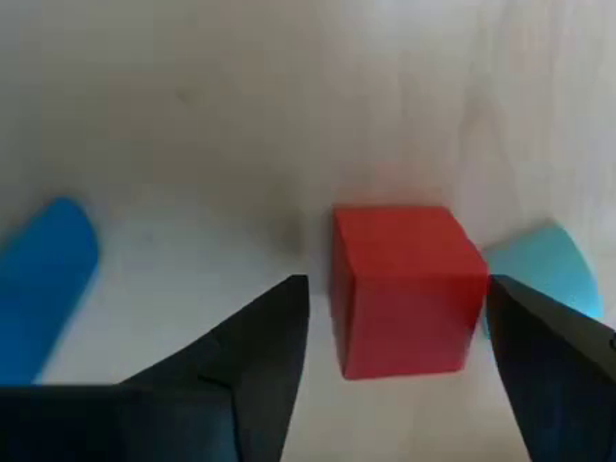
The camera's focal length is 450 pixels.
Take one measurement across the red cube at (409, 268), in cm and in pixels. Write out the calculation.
True size: about 4.0 cm
Endpoints: (409, 206), (409, 375)
Apparent size = 375 - 206 = 169 px
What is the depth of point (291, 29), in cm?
9.0
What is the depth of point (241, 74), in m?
0.093
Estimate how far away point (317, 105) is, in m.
0.099
